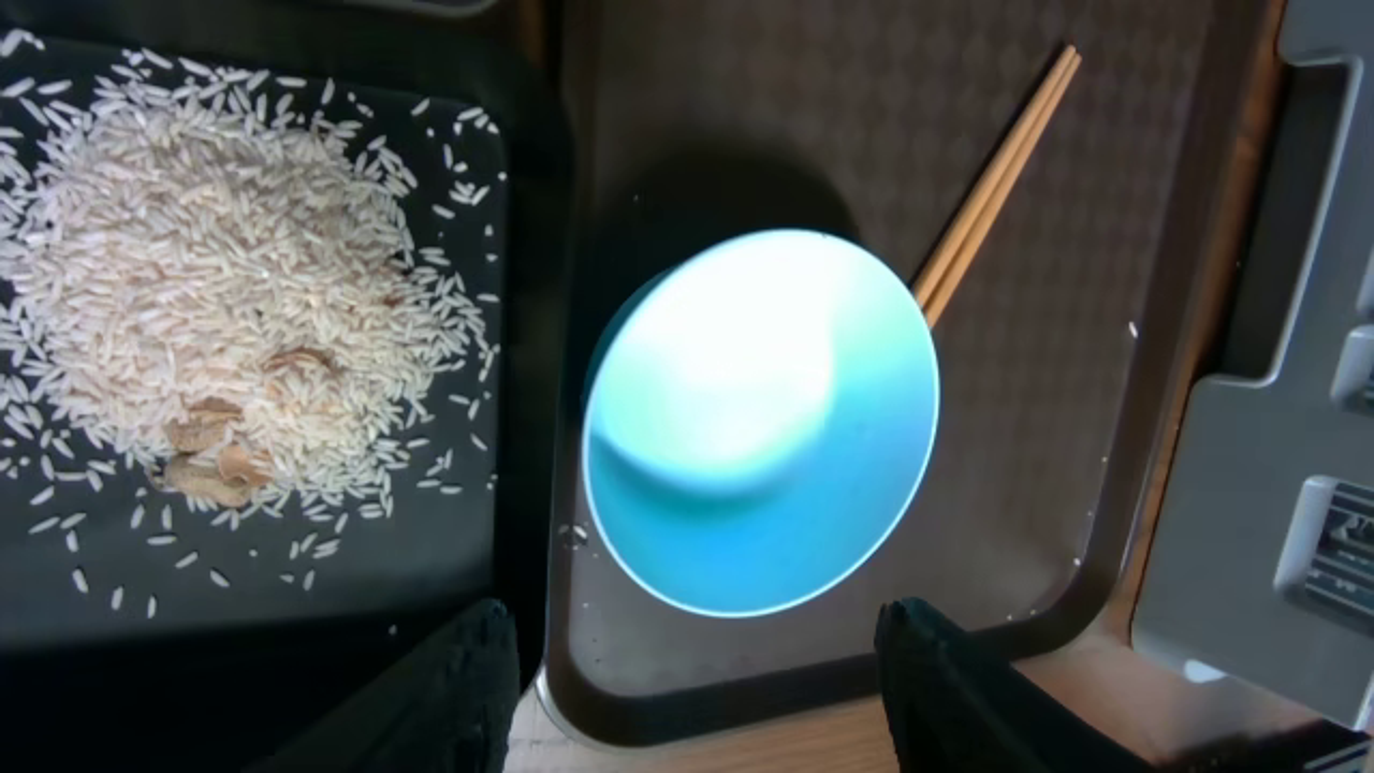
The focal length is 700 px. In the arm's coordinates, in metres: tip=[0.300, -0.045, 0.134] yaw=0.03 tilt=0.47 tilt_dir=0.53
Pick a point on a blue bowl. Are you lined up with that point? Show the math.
Blue bowl: at (765, 396)
Where the gripper would land: (511, 401)
Offset right in the image ≈ 0.090 m
Offset up in the image ≈ -0.007 m
Image right, in the arm's axes = (cos(yaw), sin(yaw)) = (cos(0.03), sin(0.03)) = (1.000, 0.030)
Image up, in the arm's axes = (-sin(yaw), cos(yaw)) = (-0.030, 1.000)
Move = offset right × image right + offset up × image up = 0.090 × (1.000, 0.030) + (-0.007) × (-0.030, 1.000) = (0.090, -0.004) m
New position = tip + move = (0.300, -0.045) + (0.090, -0.004) = (0.390, -0.049) m
Length of the move = √(0.090² + (-0.004)²) = 0.090 m
Lined up (within 0.02 m)? 0.090 ≥ 0.02, so no
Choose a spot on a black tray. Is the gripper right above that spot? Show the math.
Black tray: at (187, 701)
Where the gripper would land: (511, 401)
Offset right in the image ≈ -0.095 m
Offset up in the image ≈ -0.078 m
Image right, in the arm's axes = (cos(yaw), sin(yaw)) = (cos(0.03), sin(0.03)) = (1.000, 0.030)
Image up, in the arm's axes = (-sin(yaw), cos(yaw)) = (-0.030, 1.000)
Move = offset right × image right + offset up × image up = -0.095 × (1.000, 0.030) + (-0.078) × (-0.030, 1.000) = (-0.093, -0.081) m
New position = tip + move = (0.300, -0.045) + (-0.093, -0.081) = (0.207, -0.126) m
Length of the move = √((-0.093)² + (-0.081)²) = 0.123 m
Lined up (within 0.02 m)? 0.123 ≥ 0.02, so no
